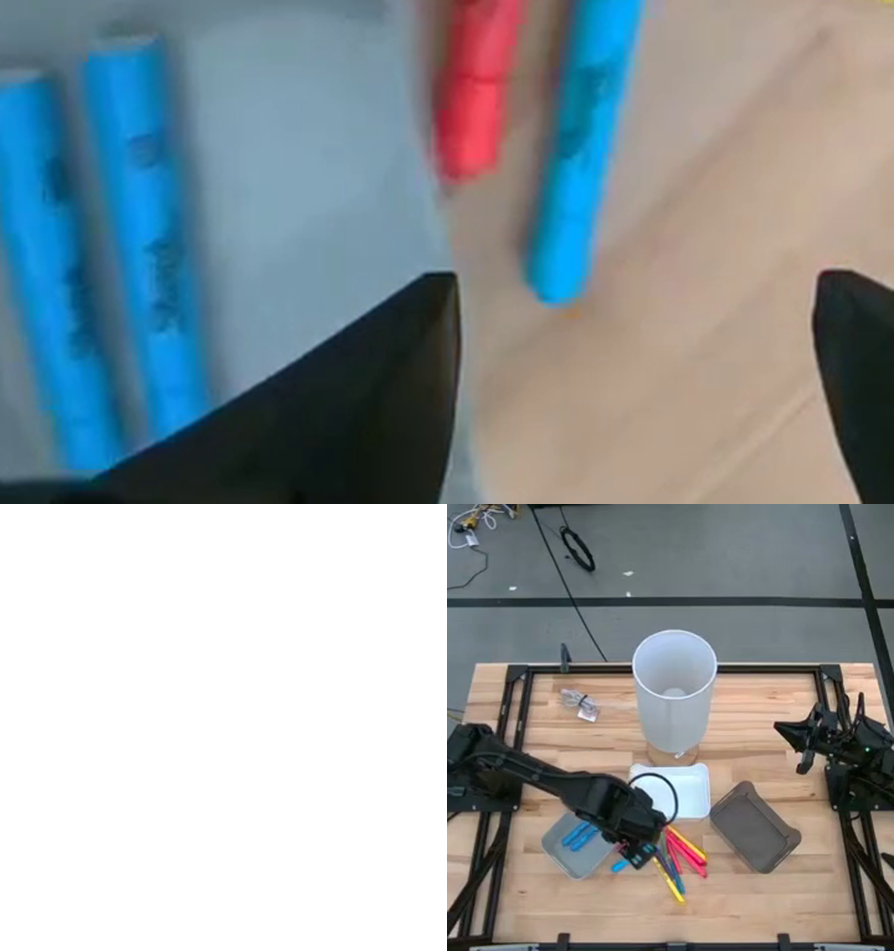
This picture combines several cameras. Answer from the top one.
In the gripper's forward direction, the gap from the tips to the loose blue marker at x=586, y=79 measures 12.2 cm.
